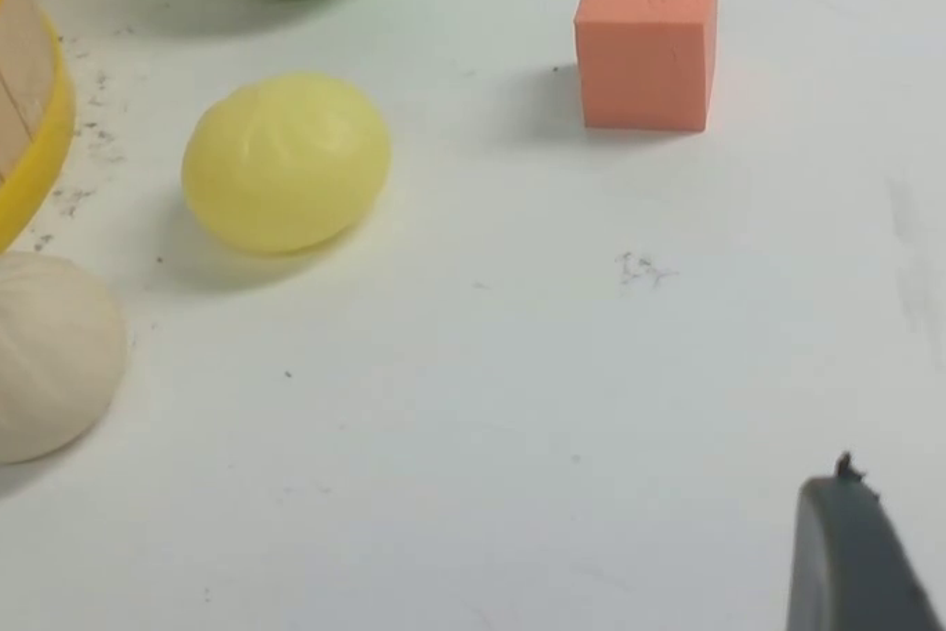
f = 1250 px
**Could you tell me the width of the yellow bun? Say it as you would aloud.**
five centimetres

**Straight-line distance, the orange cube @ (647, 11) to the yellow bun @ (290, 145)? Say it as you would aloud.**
ten centimetres

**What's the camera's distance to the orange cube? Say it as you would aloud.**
thirty-two centimetres

